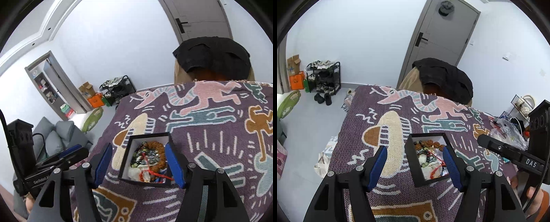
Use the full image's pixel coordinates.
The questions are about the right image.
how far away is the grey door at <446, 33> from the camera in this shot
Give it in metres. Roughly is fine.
Around 1.25 metres.
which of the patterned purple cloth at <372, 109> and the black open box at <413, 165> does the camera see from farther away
The patterned purple cloth, by depth.
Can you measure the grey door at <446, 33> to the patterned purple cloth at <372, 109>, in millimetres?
Somewhere around 1622 millimetres.
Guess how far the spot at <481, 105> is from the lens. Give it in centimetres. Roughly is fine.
About 110 centimetres from the camera.
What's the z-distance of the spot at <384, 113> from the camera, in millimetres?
Approximately 350 millimetres.
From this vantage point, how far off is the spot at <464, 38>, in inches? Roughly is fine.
51 inches.
